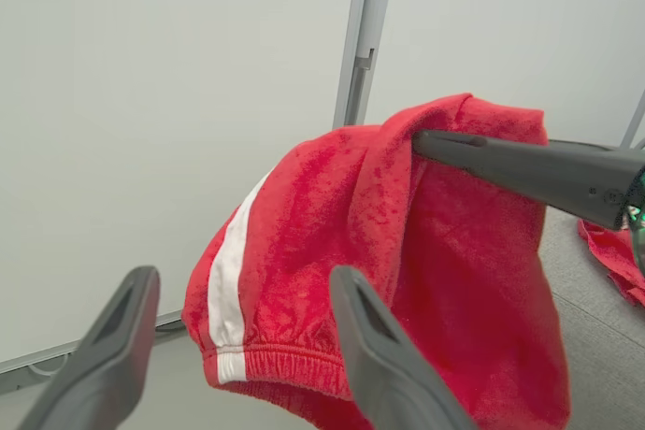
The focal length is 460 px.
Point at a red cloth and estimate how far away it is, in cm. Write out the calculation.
Location: (357, 204)
Endpoints: (185, 321), (549, 289)
Size in the image = sqrt((549 - 185)^2 + (321 - 289)^2) = 365 px
Physical size: about 16.4 cm
Distance = focal length * physical size / size in the image = 460 * 16.4 / 365 = 20.7 cm
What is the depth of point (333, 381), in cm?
18.6
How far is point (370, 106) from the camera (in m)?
0.799
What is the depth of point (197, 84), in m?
0.621
